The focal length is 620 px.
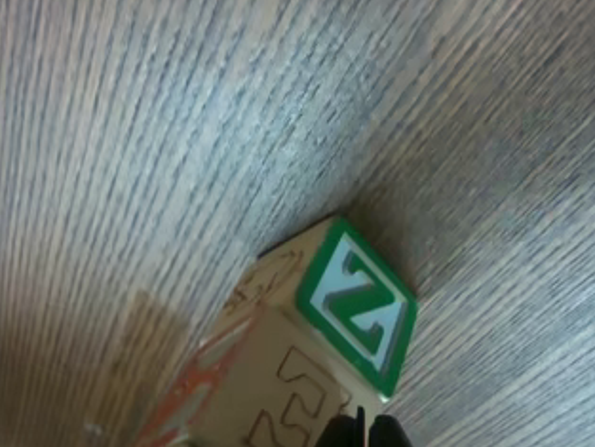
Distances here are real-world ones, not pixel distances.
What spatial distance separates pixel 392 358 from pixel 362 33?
0.06 m

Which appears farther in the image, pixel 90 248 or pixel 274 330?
pixel 90 248

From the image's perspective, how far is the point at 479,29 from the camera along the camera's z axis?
10.1 centimetres

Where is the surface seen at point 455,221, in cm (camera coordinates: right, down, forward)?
(3.3, 0.0, 12.5)

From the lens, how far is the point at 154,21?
0.12m

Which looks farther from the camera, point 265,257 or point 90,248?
point 90,248

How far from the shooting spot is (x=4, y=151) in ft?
0.54

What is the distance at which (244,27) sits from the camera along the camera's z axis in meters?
0.12

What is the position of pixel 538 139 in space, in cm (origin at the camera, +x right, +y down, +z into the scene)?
(4.4, -1.5, 10.8)

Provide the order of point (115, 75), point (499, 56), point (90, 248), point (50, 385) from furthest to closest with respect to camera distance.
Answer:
point (50, 385), point (90, 248), point (115, 75), point (499, 56)

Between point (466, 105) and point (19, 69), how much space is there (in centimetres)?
10.1

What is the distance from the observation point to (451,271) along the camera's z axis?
0.437 feet

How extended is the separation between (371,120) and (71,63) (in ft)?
0.22

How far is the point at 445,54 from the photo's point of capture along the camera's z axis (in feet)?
0.35

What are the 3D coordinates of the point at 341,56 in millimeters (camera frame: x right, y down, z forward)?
(8, -31, 114)

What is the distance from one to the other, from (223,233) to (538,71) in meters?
0.08

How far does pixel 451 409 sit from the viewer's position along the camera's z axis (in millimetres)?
160

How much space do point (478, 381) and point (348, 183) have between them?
0.06 metres

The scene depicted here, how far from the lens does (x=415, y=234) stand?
0.430 ft

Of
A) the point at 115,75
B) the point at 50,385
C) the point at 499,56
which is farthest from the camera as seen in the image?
the point at 50,385

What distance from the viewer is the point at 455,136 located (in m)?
0.12
